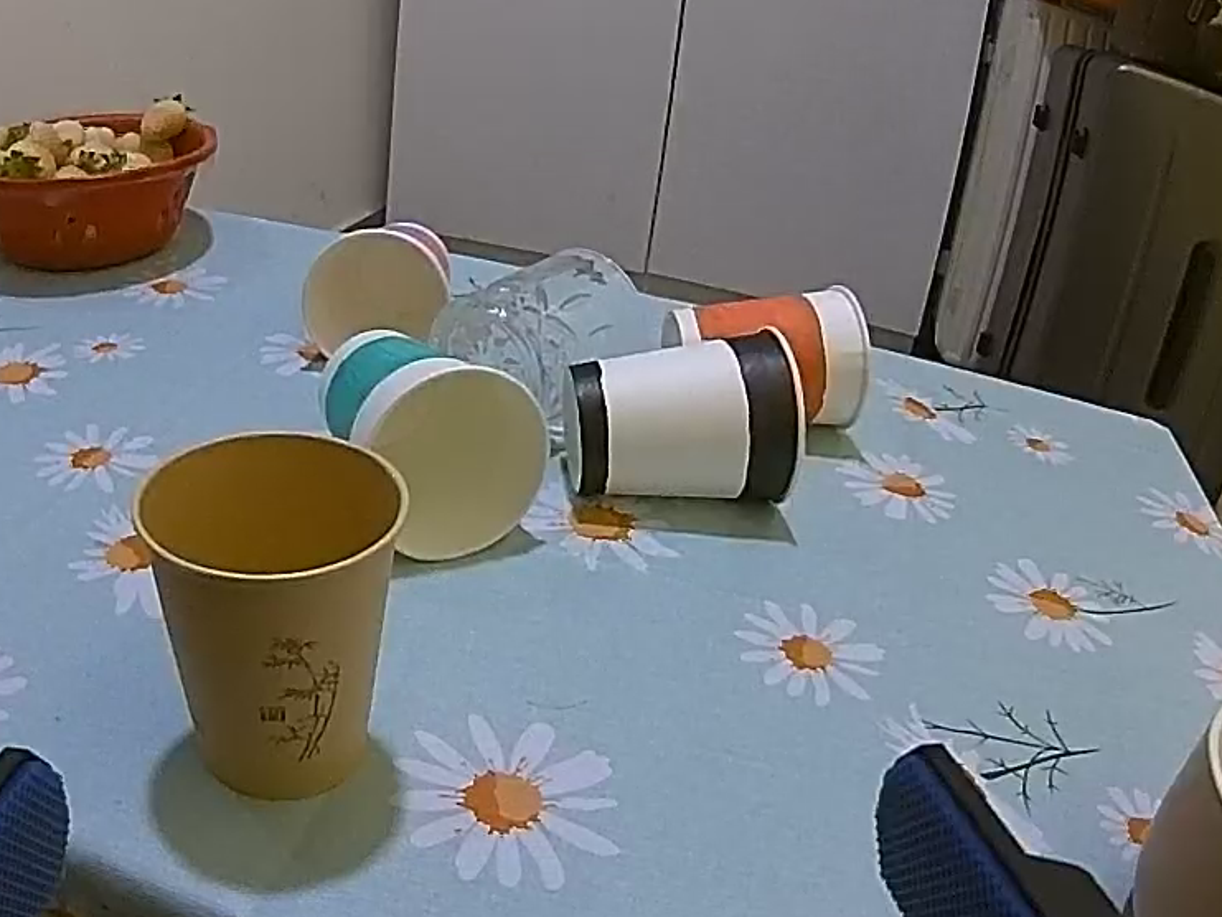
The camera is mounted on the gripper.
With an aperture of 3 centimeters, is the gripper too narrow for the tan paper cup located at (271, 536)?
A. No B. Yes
B. Yes

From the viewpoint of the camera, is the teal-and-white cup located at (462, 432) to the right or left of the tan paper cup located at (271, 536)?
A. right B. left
A. right

